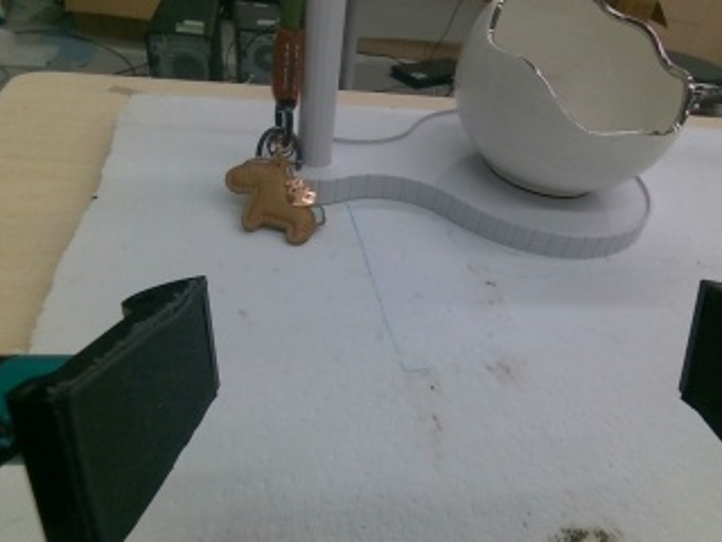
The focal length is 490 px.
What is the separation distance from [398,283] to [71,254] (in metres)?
0.149

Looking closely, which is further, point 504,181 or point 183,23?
point 183,23

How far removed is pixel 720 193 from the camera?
14.28 inches

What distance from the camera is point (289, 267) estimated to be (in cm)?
23.8

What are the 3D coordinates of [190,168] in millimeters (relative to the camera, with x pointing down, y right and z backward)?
(-60, -98, -293)

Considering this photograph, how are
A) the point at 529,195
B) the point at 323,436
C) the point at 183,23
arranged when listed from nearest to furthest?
the point at 323,436
the point at 529,195
the point at 183,23

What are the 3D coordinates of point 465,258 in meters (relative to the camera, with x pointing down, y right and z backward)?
(-0.007, 0.057, -0.260)

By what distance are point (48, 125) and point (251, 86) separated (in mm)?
164

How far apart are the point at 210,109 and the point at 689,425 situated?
0.342 meters

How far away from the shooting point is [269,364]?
19.5cm

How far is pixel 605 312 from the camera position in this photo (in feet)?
0.787

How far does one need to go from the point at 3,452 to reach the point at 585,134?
0.252 m

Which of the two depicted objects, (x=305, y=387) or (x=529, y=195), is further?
(x=529, y=195)

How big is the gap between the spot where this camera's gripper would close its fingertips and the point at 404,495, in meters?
0.082

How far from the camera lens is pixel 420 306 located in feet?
0.750

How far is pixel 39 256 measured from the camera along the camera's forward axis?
0.253 meters

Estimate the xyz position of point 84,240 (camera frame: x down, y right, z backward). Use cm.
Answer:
(-1.4, -12.7, -23.7)

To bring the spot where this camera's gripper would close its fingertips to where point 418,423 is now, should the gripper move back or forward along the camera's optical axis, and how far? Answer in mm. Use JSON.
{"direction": "forward", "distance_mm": 69}

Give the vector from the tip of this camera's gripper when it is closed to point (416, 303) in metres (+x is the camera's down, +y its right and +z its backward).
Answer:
(0.008, 0.008, -0.117)

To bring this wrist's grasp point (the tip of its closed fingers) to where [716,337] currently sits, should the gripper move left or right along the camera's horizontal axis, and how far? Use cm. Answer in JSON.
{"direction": "right", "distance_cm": 4.5}

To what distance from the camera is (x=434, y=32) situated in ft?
6.112

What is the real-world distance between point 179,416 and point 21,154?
31.6 cm

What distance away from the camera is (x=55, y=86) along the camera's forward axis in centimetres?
39.6

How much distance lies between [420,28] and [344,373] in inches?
75.34

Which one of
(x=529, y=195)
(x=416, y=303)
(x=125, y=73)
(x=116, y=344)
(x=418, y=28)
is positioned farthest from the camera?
(x=125, y=73)

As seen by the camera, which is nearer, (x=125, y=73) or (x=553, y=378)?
(x=553, y=378)

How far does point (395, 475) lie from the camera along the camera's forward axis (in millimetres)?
165
